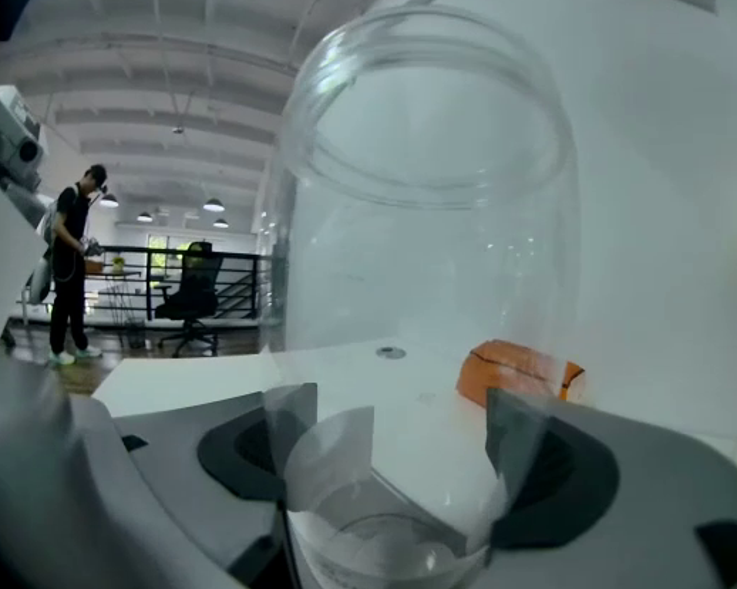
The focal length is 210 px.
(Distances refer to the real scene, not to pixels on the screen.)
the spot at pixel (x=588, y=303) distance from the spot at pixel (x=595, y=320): 2.7 centimeters.
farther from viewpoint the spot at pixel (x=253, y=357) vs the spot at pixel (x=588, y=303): The spot at pixel (x=253, y=357).
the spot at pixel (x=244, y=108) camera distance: 259.0 centimeters.
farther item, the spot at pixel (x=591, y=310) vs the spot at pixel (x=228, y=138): The spot at pixel (x=228, y=138).
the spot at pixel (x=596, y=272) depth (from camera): 20.4 centimeters.
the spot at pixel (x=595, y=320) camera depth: 20.7 centimeters.
